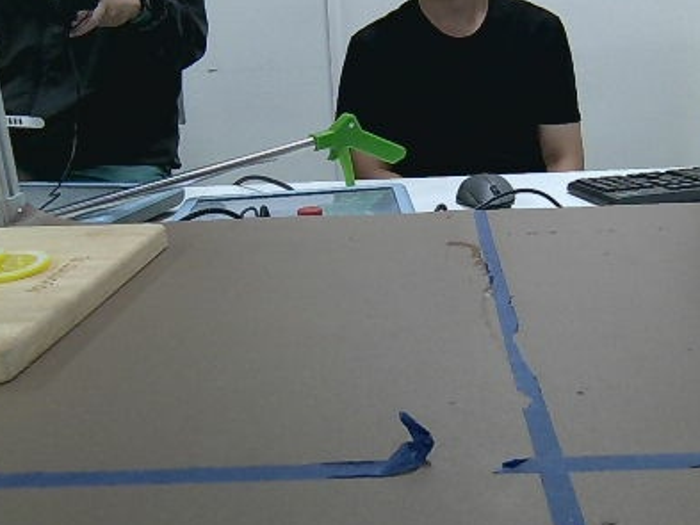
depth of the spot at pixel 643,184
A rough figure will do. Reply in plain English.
Somewhere near 1.14 meters.
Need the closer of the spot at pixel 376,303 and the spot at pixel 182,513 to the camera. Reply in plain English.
The closer one is the spot at pixel 182,513.
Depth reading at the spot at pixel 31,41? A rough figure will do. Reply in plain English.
Around 1.61 meters.
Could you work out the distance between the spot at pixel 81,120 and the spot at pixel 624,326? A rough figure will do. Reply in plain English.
Roughly 1.43 meters in a straight line.
